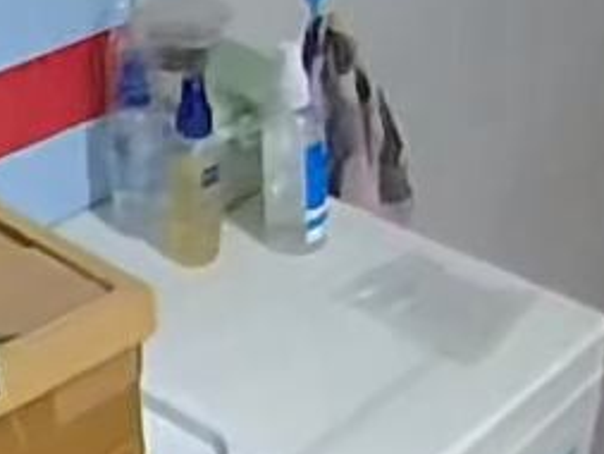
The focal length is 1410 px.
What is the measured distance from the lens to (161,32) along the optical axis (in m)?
0.85

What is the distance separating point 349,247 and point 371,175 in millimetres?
306

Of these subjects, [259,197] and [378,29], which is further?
[378,29]

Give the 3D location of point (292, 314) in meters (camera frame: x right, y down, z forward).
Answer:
(-0.006, 0.053, 0.863)

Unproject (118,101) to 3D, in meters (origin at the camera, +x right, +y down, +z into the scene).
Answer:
(-0.112, -0.077, 0.858)

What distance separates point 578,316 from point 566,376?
0.03 m

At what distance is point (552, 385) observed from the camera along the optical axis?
2.494 feet

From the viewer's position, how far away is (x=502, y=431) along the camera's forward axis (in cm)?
74.8

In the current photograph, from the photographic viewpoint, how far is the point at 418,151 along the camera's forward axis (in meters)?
1.68

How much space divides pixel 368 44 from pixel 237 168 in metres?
0.89

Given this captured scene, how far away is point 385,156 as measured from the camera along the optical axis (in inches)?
44.99

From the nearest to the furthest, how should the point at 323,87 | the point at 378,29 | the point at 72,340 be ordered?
the point at 72,340, the point at 323,87, the point at 378,29

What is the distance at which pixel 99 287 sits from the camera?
0.49 meters

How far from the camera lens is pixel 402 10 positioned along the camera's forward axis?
64.70 inches

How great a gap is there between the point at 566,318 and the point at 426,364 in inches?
3.47

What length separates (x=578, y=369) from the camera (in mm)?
779

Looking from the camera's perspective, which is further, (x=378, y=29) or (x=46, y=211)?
(x=378, y=29)

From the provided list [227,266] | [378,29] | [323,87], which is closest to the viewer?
[227,266]

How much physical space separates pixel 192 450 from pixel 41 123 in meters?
0.30

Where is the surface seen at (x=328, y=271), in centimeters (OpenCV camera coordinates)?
(1.5, 2.6, 85.3)

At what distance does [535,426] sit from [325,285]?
154mm

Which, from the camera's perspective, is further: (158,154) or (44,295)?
(158,154)

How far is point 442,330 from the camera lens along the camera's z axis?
800 mm
